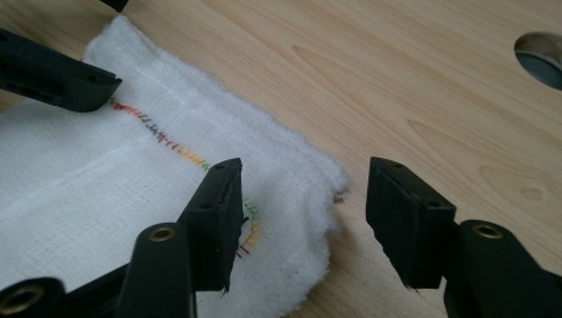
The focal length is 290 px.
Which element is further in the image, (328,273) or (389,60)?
(389,60)

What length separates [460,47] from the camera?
173 millimetres

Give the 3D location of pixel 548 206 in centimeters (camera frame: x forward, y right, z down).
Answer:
(12.9, 12.1, 2.1)

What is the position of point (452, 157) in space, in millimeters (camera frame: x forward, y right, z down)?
(138, 83, -1)

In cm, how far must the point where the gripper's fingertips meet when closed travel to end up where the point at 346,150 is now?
3.5

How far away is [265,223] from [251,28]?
4.85 inches

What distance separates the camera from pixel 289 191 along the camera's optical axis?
4.43 inches

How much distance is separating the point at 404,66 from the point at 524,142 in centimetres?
7.1

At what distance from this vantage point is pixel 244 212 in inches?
3.86

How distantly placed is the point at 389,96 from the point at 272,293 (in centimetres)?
11.7

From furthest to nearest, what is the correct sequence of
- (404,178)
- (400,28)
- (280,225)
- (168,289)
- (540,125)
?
(400,28) > (540,125) > (280,225) > (404,178) > (168,289)

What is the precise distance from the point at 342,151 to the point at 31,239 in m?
0.127

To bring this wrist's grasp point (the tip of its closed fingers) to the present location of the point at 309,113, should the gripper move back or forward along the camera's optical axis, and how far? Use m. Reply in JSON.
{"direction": "forward", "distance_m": 0.033}

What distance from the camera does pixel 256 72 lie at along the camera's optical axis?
15.6 centimetres

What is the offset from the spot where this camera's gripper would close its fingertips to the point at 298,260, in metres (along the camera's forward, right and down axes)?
(-0.013, -0.003, 0.028)

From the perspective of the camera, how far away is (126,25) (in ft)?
0.442

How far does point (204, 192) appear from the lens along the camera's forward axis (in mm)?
74

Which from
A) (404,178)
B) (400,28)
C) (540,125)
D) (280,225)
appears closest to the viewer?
(404,178)

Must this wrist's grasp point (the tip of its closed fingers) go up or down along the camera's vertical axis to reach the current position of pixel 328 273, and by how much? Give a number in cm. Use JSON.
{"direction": "down", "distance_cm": 3.8}

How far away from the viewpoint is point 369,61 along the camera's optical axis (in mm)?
164

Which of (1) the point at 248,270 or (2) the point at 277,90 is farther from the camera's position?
(2) the point at 277,90

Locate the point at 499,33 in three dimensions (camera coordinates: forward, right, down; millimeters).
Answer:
(181, 138, -79)

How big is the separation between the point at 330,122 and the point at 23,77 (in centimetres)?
12.6

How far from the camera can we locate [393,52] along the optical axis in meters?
0.169

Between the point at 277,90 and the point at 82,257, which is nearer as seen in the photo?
the point at 82,257

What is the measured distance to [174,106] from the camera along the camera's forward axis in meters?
0.131

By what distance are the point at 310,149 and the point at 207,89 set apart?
2.27 inches
